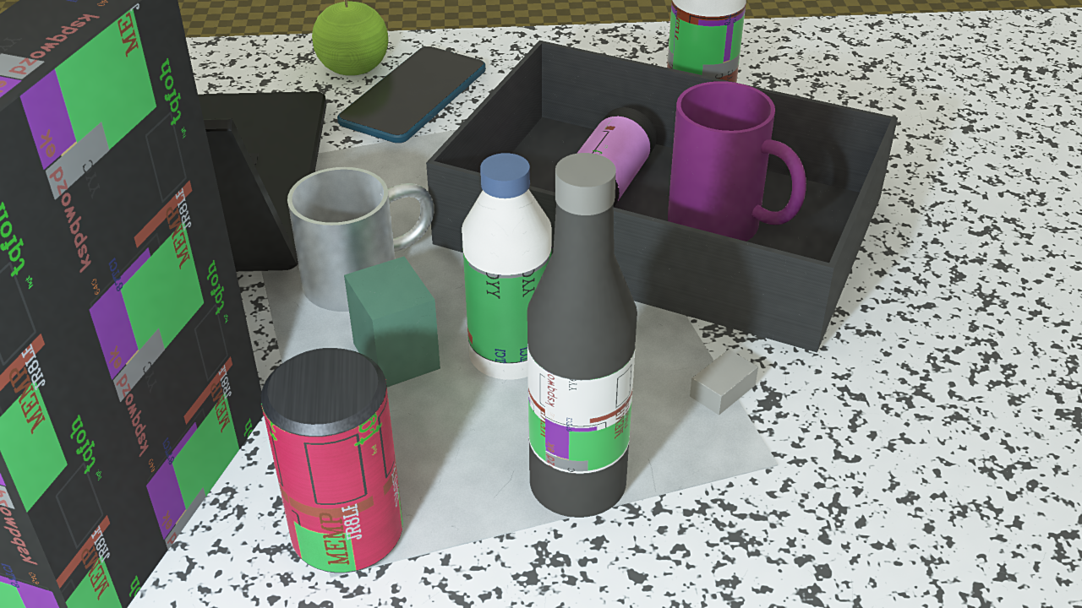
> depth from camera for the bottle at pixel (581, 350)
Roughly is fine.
64 cm
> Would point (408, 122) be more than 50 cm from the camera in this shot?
yes
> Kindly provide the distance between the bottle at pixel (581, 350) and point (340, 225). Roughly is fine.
25 cm
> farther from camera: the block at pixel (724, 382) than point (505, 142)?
no
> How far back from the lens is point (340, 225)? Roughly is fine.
82 cm
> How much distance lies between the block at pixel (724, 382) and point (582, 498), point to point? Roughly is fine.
14 cm
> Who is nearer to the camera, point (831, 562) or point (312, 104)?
point (831, 562)
